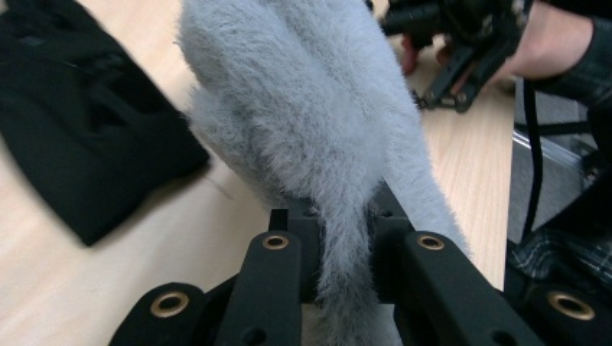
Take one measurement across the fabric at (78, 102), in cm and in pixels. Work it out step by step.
Physical size ≈ 9.6 cm
Opposite edges: (11, 151), (133, 63)
Size in the image = √((133 - 11)² + (151 - 63)²) = 150 px
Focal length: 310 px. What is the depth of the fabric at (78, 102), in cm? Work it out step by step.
Depth = focal length × physical size / size in the image = 310 × 9.6 / 150 = 19.8 cm
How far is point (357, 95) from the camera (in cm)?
9.7
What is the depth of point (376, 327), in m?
0.084
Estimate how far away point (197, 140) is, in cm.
21.3
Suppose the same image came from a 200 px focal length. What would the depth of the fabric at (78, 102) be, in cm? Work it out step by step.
Depth = focal length × physical size / size in the image = 200 × 9.6 / 150 = 12.8 cm
